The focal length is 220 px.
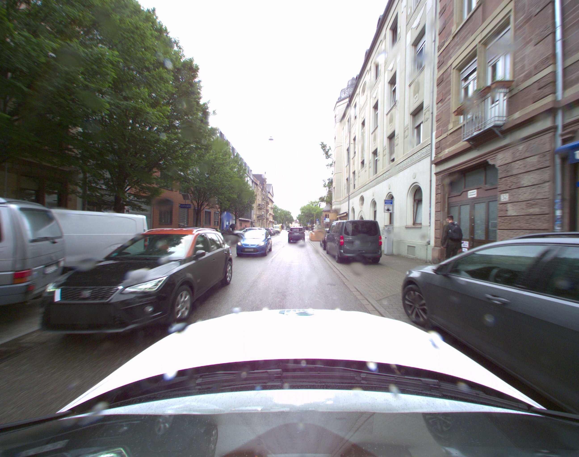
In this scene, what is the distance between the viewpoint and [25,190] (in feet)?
37.8

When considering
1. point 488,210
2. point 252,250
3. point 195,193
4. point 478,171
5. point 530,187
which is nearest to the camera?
point 530,187

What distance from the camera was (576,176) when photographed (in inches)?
183

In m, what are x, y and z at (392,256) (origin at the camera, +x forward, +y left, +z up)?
(11.73, -5.33, -1.54)

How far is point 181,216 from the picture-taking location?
2656cm

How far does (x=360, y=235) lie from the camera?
29.6ft

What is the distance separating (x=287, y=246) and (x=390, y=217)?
8264 mm

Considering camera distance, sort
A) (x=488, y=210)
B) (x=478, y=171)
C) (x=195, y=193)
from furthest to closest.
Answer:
1. (x=195, y=193)
2. (x=478, y=171)
3. (x=488, y=210)

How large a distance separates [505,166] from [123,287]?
28.9ft

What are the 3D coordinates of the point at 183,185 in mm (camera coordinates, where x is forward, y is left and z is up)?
(23157, 11818, 4402)

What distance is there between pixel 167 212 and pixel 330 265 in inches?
1074

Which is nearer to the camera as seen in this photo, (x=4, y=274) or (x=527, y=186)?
(x=4, y=274)

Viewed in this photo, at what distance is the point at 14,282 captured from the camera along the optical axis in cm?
324

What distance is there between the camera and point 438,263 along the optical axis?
2802 mm

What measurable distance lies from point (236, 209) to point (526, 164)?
34.0 m

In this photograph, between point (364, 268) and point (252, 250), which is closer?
point (364, 268)

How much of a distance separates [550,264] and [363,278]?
4.73 metres

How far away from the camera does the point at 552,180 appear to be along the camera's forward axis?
4846mm

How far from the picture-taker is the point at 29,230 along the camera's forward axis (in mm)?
3333

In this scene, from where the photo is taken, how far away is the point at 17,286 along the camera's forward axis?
10.6 ft

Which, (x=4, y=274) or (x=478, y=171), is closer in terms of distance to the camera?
(x=4, y=274)

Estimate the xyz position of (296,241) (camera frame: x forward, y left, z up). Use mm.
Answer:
(24866, -393, -1625)

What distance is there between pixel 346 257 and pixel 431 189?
15.0 feet
